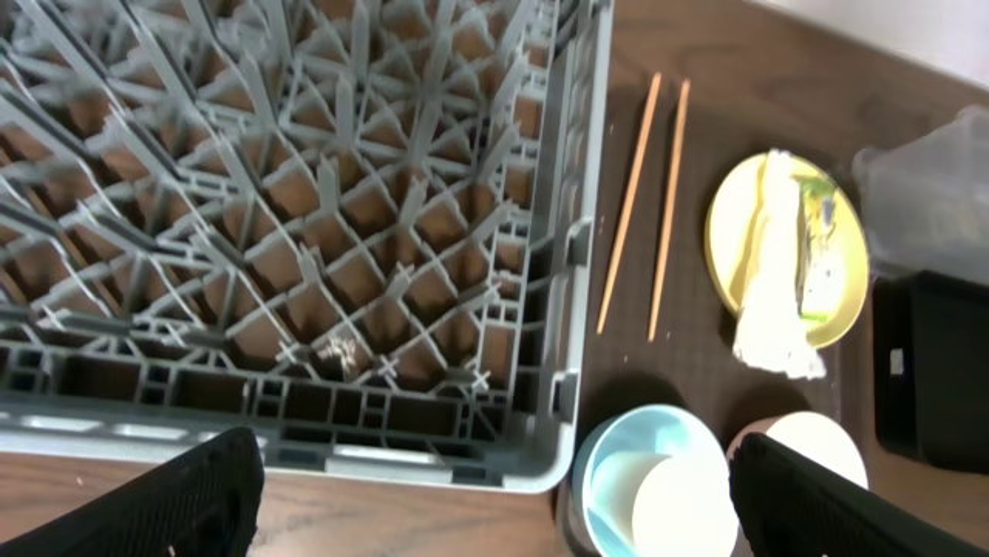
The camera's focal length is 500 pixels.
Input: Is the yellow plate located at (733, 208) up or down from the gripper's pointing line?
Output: Down.
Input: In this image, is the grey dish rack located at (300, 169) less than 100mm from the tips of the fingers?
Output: No.
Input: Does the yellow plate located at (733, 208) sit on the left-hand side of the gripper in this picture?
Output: No.
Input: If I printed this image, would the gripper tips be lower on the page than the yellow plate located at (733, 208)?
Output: Yes.
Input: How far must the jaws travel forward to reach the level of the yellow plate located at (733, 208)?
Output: 378mm forward.
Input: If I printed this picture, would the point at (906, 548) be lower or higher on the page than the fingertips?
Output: Lower.
